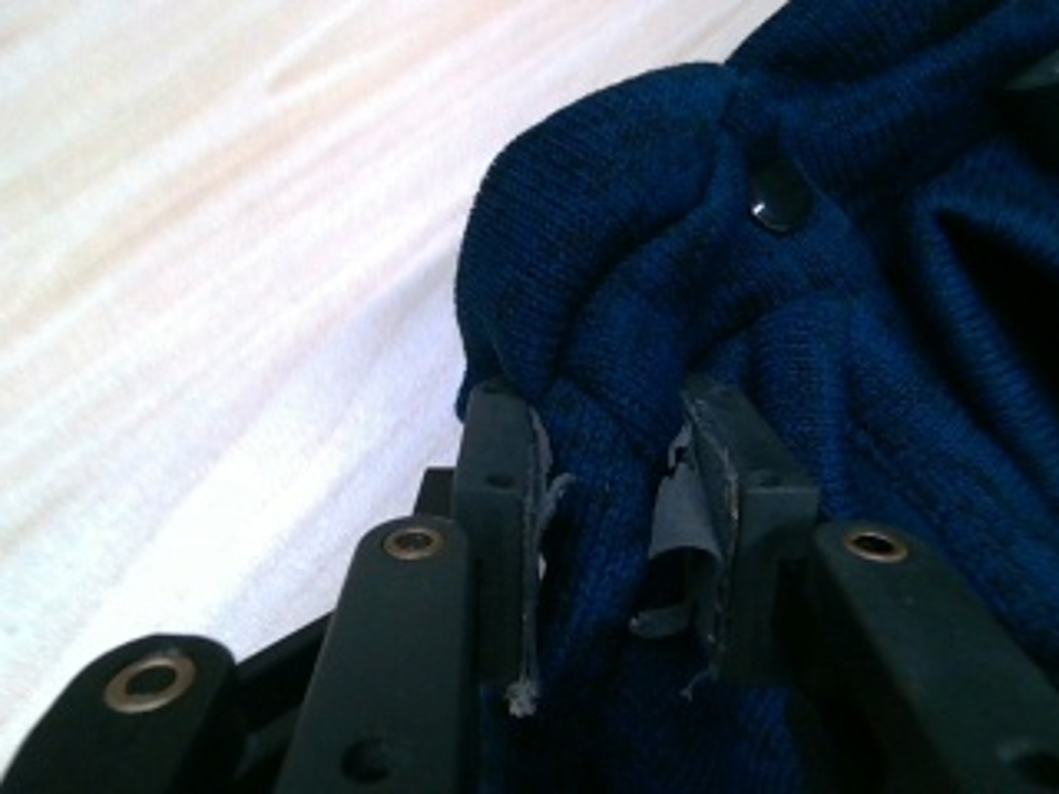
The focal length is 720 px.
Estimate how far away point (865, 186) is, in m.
0.106
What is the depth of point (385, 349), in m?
0.145
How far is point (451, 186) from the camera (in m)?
0.159
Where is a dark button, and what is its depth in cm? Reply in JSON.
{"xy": [779, 193], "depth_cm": 9.6}
